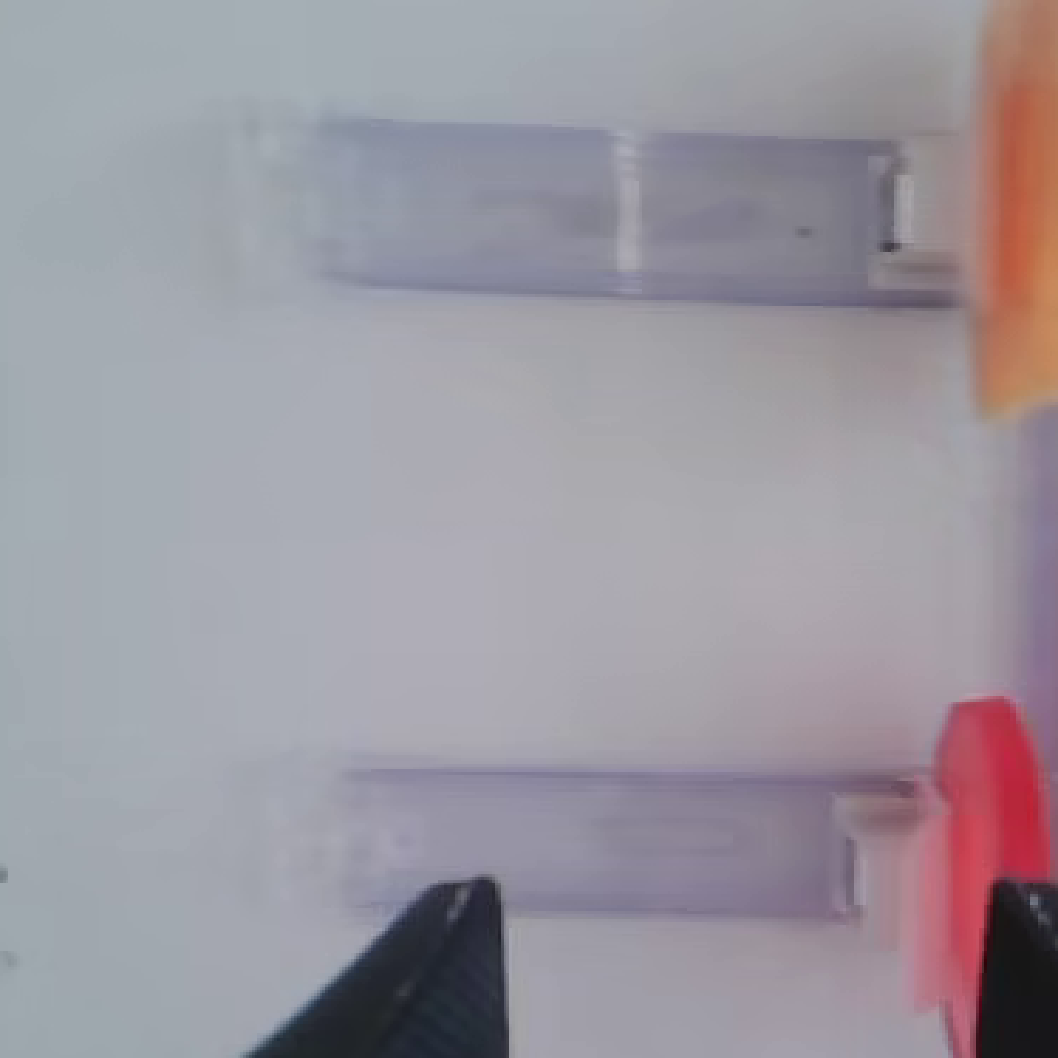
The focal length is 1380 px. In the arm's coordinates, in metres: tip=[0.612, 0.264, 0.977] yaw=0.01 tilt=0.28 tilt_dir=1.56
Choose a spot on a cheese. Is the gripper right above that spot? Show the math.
Cheese: pixel (1039, 199)
Where the gripper would land: (727, 663)
Gap right in the picture: about 0.052 m
Gap up in the picture: about 0.086 m
Picture right, in the arm's axes = (cos(yaw), sin(yaw)) = (cos(0.01), sin(0.01)) = (1.000, 0.010)
Picture up, in the arm's axes = (-sin(yaw), cos(yaw)) = (-0.010, 1.000)
Move = gap right * picture right + gap up * picture up = 0.052 * (1.000, 0.010) + 0.086 * (-0.010, 1.000) = (0.051, 0.087) m
Target = tip + move = (0.612, 0.264) + (0.051, 0.087) = (0.663, 0.351) m
Length of the move = sqrt(0.051^2 + 0.087^2) = 0.101 m
Lined up (within 0.02 m)? 0.101 >= 0.02, so no
